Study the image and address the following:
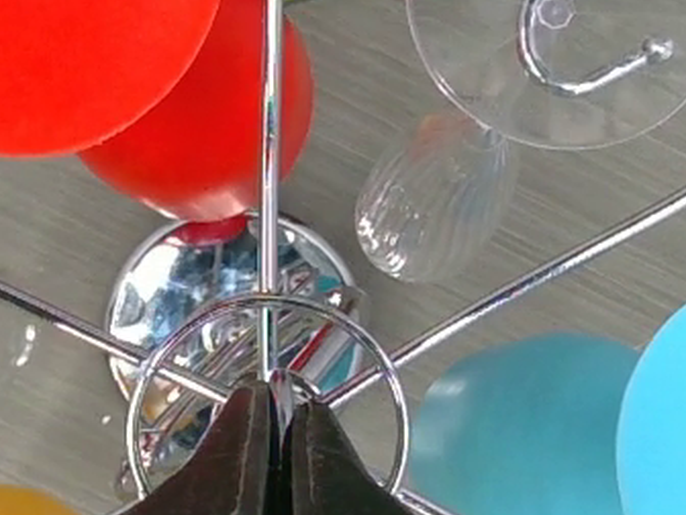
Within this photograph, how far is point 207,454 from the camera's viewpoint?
0.11m

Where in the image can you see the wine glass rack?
(215, 285)

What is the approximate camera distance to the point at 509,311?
558 millimetres

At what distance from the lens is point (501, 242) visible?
56.3 centimetres

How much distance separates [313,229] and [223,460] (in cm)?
44.1

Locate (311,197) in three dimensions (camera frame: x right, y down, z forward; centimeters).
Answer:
(-2.0, -3.6, 54.8)

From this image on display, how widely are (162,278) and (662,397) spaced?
1.180 ft

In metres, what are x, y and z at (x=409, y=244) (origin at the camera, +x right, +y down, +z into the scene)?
(0.039, -0.007, 0.535)

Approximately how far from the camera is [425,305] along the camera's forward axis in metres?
0.55

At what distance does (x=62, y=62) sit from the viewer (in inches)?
6.23

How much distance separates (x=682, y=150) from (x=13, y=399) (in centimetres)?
44.9

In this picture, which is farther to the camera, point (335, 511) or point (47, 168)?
point (47, 168)

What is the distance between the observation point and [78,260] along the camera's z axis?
52.2cm

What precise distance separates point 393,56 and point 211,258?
0.17 m

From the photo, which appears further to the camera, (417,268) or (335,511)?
(417,268)

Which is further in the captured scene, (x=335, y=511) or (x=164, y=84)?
(x=164, y=84)

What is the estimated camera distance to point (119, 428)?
0.51 m

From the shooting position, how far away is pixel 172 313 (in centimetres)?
51.2
